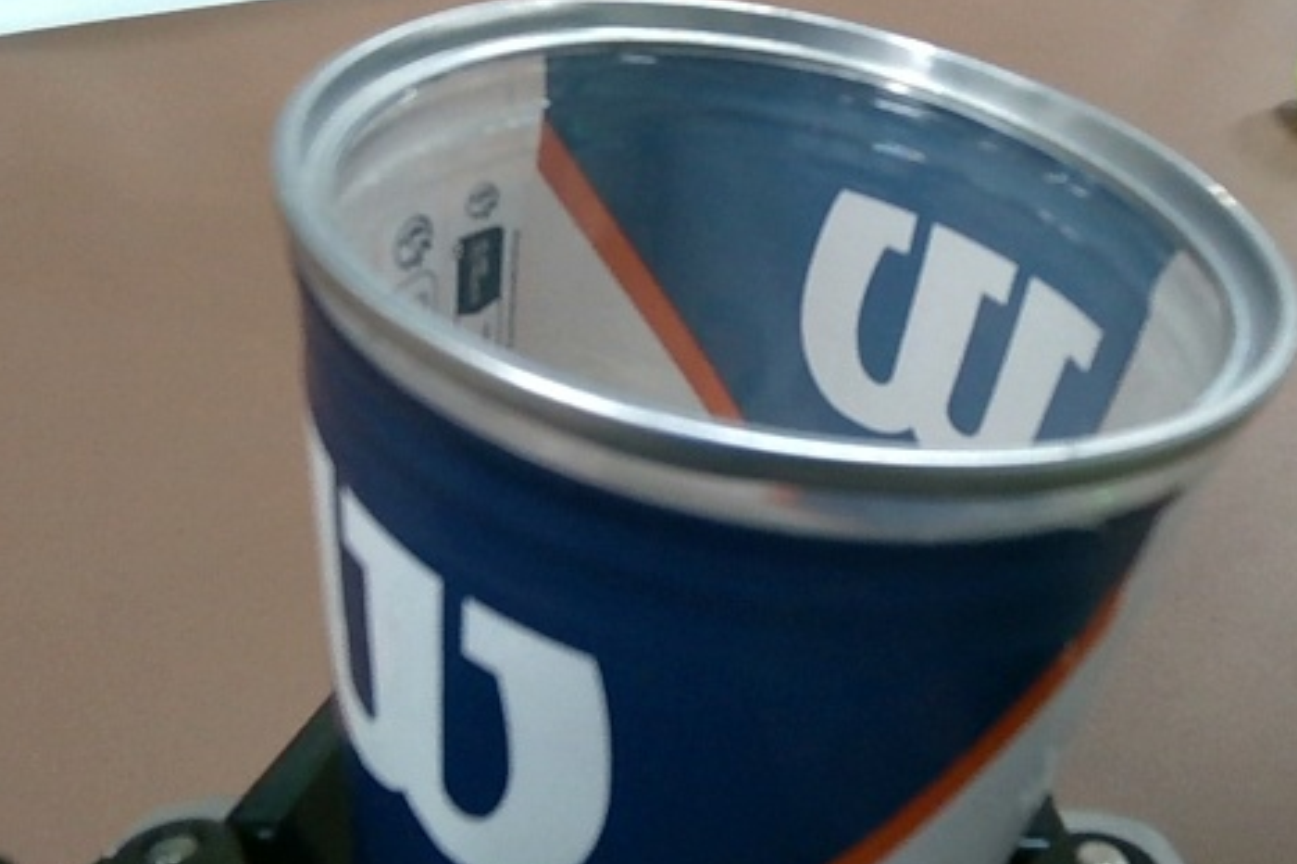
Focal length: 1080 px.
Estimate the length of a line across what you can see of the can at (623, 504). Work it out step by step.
Real size: about 7.6 cm
Endpoints: (318, 508), (1176, 499)
Size in pixels = sqrt((1176 - 318)^2 + (508 - 499)^2) = 858 px
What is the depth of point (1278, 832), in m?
0.281
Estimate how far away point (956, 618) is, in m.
0.084
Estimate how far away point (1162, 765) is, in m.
0.291
